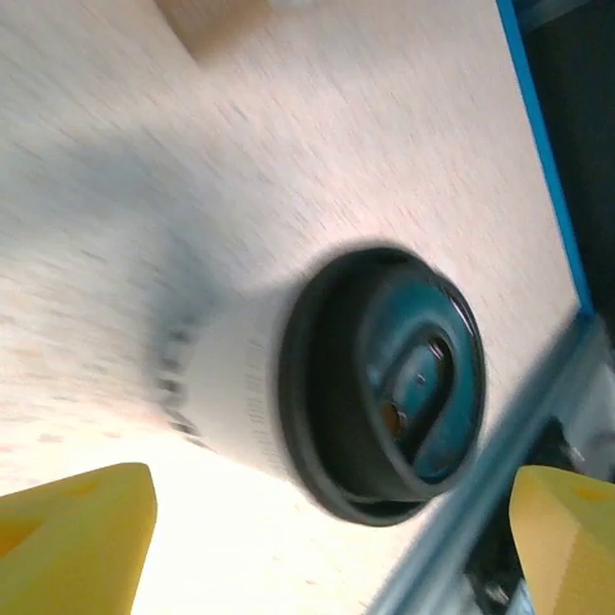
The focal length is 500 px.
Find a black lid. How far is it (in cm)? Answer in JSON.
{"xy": [381, 397], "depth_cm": 13.7}
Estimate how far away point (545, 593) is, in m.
0.080
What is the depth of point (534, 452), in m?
0.458
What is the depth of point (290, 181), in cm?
28.6
